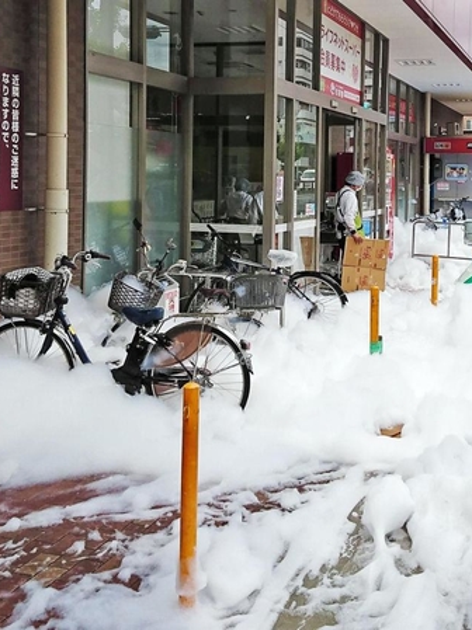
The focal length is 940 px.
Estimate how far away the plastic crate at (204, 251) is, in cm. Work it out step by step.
Opposite edges: (207, 234), (207, 267)
Real size ≈ 33.7 cm
Apparent size = 267 - 234 = 33 px
Depth = focal length · real size / apparent size = 940 · 33.7 / 33 = 959.9 cm
